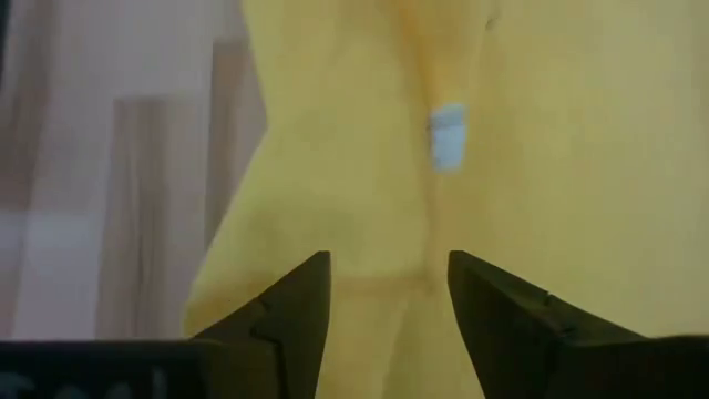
Keeping the small white tag near 449,129 where it is, which way must the yellow towel near 572,201 be moved to reach it, right or left?
left
Moving the yellow towel near 572,201 toward the small white tag near 449,129: up or down, as seen in the picture?
up
Would advancing the gripper 4 cm along its pointing direction carry the fingertips beyond the point level with the small white tag near 449,129?
nope
